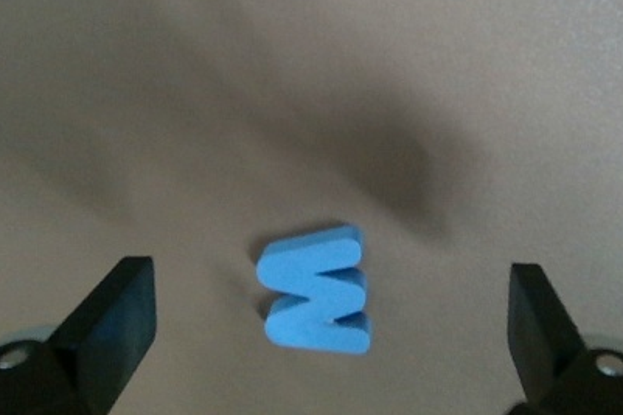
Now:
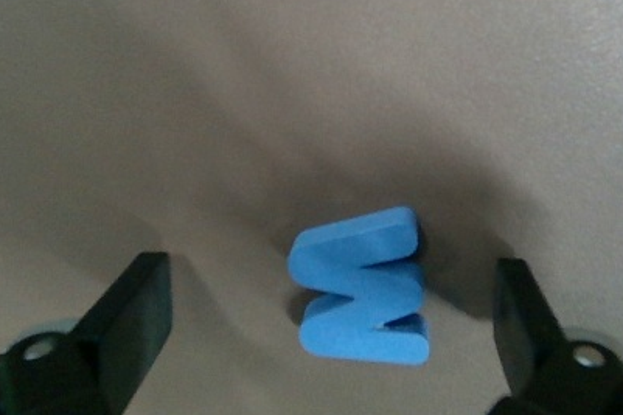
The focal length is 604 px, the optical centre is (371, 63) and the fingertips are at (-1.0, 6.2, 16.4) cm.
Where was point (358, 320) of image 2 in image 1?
[313, 316]
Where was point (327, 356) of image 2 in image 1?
[287, 346]
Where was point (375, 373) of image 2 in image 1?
[327, 359]
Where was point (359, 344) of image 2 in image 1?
[314, 336]
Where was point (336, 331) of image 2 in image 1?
[295, 326]
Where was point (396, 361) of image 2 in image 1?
[345, 350]
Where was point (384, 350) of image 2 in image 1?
[334, 341]
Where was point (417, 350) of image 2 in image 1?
[361, 342]
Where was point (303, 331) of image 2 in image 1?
[268, 325]
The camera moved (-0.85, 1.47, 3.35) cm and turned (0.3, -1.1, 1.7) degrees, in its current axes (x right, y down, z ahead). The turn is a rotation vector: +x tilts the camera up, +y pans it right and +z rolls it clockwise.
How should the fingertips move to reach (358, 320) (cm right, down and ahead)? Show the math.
Same point in image 1: (313, 316)
Lens distortion: small
Without the rotation = (313, 316) rotated by (-0.3, 1.1, -1.7) degrees = (332, 321)
Shift in x = 332 − 358 = -26 px
Pixels from centre = 332 − 371 = -39 px
Depth = (focal length × move right − pixels from centre × move ahead) / shift = (604 × (-0.85) − (-39) × 3.35) / (-26) = (-513.4 − (-130.65)) / (-26) = -382.75 / (-26) = 14.7 cm
Right of the camera = (x − centre x) × depth / focal length = (358 − 371) × 14.7 / 604 = -0.3 cm
Down from the camera = (y − centre y) × depth / focal length = (320 − 63) × 14.7 / 604 = 6.3 cm
Offset = (right, down, depth) − fingertips = (-0.3, 6.3, 14.7) − (-1.0, 6.2, 16.4) = (0.7, 0.1, -1.7) cm
Between the fingers? yes
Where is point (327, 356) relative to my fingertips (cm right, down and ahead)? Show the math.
Same point in image 1: (287, 346)
Lens distortion: small
Without the rotation = (287, 346) rotated by (-0.3, 1.1, -1.7) degrees = (307, 351)
Shift in x = 307 − 327 = -20 px
Pixels from centre = 307 − 371 = -64 px
Depth = (focal length × move right − pixels from centre × move ahead) / shift = (604 × (-0.85) − (-64) × 3.35) / (-20) = (-513.4 − (-214.4)) / (-20) = -299 / (-20) = 14.9 cm
Right of the camera = (x − centre x) × depth / focal length = (327 − 371) × 14.9 / 604 = -1.1 cm
Down from the camera = (y − centre y) × depth / focal length = (356 − 63) × 14.9 / 604 = 7.2 cm
Offset = (right, down, depth) − fingertips = (-1.1, 7.2, 14.9) − (-1.0, 6.2, 16.4) = (-0.1, 1.0, -1.5) cm
Between the fingers? yes
